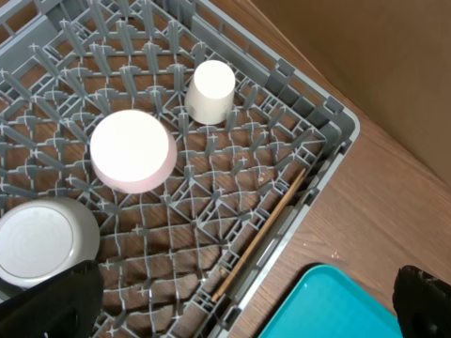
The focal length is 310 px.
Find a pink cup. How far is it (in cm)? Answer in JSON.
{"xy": [132, 142], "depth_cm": 40.1}
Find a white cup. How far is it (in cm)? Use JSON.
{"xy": [43, 239], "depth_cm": 35.1}
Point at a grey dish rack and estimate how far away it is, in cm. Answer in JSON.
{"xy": [103, 55], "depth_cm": 47.9}
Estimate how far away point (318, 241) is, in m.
0.522
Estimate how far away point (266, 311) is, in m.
0.478
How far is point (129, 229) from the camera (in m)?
0.454
